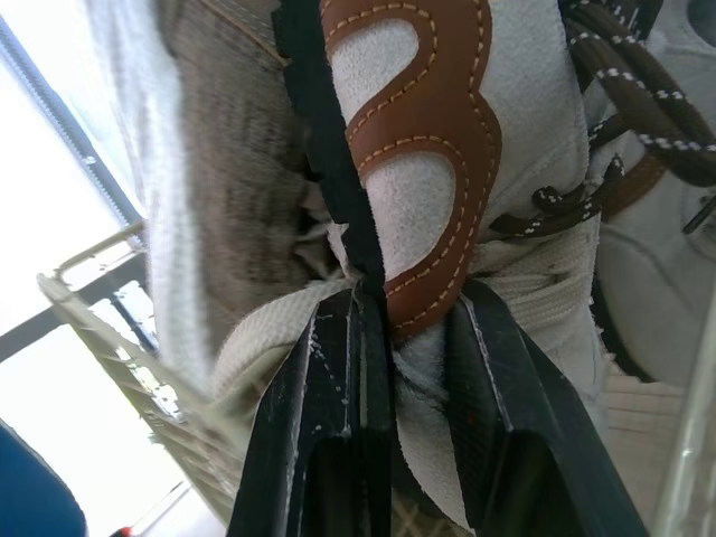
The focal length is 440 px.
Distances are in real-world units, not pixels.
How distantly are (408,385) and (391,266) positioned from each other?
0.02 m

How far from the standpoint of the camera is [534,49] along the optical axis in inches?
2.90

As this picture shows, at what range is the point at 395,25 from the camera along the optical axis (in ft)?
0.23

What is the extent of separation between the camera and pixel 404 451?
8.5 cm

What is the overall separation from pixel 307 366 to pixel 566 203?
0.06m

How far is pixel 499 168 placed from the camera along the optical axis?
8.0 centimetres

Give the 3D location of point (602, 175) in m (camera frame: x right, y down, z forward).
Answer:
(0.052, -0.020, 0.095)

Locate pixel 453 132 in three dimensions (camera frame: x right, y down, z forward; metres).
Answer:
(0.015, -0.022, 0.071)

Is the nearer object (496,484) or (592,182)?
(496,484)

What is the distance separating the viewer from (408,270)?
0.08 meters

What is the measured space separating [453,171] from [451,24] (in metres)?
0.02

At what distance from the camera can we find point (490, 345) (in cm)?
6.7

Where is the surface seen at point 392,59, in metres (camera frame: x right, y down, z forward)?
(0.005, -0.034, 0.072)

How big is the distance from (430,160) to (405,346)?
0.105 feet

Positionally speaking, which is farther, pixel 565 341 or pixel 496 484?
pixel 565 341

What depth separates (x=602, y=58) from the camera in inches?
2.86

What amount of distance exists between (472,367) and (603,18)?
0.06m

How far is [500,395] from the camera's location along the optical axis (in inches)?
2.43

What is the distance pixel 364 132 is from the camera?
75 millimetres
